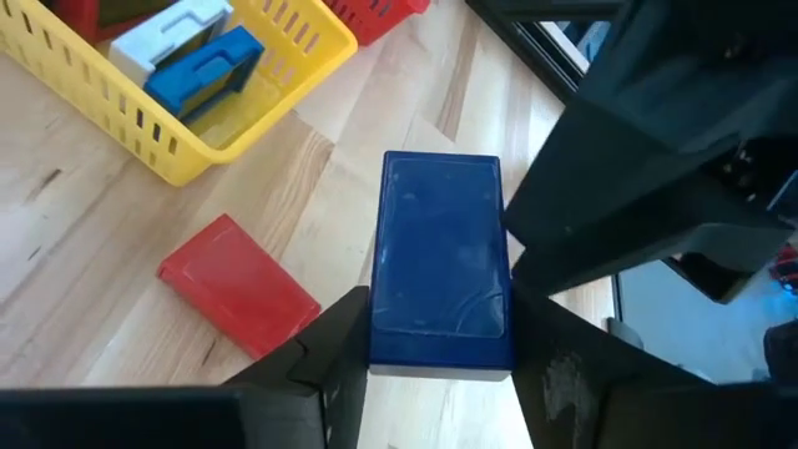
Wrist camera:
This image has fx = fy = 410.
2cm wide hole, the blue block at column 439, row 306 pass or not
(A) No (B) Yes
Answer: (A)
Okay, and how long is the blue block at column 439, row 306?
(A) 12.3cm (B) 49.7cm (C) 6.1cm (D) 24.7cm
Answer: (C)
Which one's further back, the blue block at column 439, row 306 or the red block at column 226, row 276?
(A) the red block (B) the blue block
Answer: (A)
